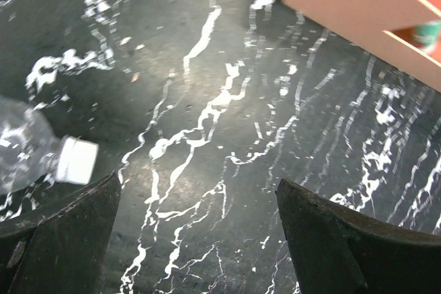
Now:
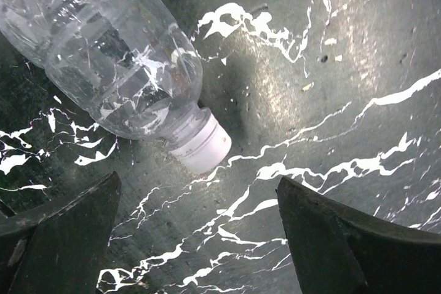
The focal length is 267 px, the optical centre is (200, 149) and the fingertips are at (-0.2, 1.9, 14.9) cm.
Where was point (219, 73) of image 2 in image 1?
[68, 108]
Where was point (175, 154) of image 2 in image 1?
[59, 179]
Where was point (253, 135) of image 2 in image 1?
[125, 132]
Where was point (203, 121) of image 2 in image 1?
[62, 145]
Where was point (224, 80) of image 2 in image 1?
[75, 109]
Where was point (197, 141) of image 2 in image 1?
[64, 161]
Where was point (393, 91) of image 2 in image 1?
[194, 44]
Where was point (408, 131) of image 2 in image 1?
[227, 61]
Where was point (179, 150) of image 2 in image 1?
[59, 174]
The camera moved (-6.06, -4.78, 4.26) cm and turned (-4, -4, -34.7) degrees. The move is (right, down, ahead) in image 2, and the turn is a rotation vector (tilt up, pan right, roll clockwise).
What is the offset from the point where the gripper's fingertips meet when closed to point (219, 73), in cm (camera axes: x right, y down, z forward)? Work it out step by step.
Match in image 1: (68, 108)
Lens distortion: small
With the camera's turn undone = (68, 108) rotated by (4, 4, 34.7) degrees = (138, 29)
Parallax in x = 138 − 219 = -81 px
Pixels from centre = 138 − 200 = -62 px
Depth = (focal length × move right − pixels from centre × move ahead) ÷ parallax = (267 × (-6.06) − (-62) × 4.26) ÷ (-81) = (-1618.02 − (-264.12)) ÷ (-81) = -1353.9 ÷ (-81) = 16.7 cm
Right of the camera = (x − centre x) × depth ÷ focal length = (219 − 200) × 16.7 ÷ 267 = 1.2 cm
Down from the camera = (y − centre y) × depth ÷ focal length = (73 − 149) × 16.7 ÷ 267 = -4.8 cm
From the fingertips = (right, down, depth) − fingertips = (1.2, -4.8, 16.7) − (-0.2, 1.9, 14.9) = (1.4, -6.7, 1.8) cm
Between the fingers? no
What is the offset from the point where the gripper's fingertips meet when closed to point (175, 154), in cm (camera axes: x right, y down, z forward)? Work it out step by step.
Match in image 1: (59, 179)
Lens distortion: small
With the camera's turn undone = (59, 179) rotated by (4, 4, 34.7) degrees = (93, 83)
Parallax in x = 93 − 175 = -82 px
Pixels from centre = 93 − 200 = -107 px
Depth = (focal length × move right − pixels from centre × move ahead) ÷ parallax = (267 × (-6.06) − (-107) × 4.26) ÷ (-82) = (-1618.02 − (-455.82)) ÷ (-82) = -1162.2 ÷ (-82) = 14.2 cm
Right of the camera = (x − centre x) × depth ÷ focal length = (175 − 200) × 14.2 ÷ 267 = -1.3 cm
Down from the camera = (y − centre y) × depth ÷ focal length = (154 − 149) × 14.2 ÷ 267 = 0.3 cm
From the fingertips = (right, down, depth) − fingertips = (-1.3, 0.3, 14.2) − (-0.2, 1.9, 14.9) = (-1.1, -1.6, -0.7) cm
Between the fingers? maybe
